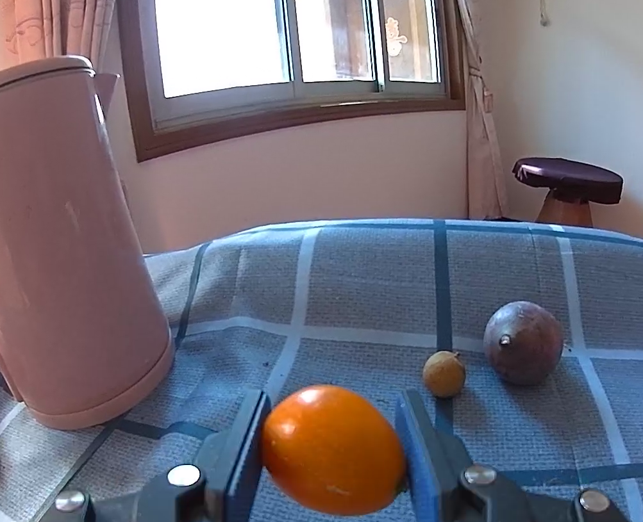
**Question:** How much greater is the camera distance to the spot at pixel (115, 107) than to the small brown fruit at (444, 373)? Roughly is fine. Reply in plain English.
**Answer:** Estimated 61 cm.

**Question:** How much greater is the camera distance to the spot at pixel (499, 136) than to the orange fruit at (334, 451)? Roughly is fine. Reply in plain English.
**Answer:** Estimated 218 cm.

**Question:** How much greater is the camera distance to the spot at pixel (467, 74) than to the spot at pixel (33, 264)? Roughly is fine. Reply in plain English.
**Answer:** Estimated 181 cm.

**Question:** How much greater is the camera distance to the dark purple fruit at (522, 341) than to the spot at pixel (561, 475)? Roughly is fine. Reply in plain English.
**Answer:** Estimated 5 cm.

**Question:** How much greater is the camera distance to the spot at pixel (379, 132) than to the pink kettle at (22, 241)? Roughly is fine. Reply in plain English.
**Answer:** Estimated 142 cm.

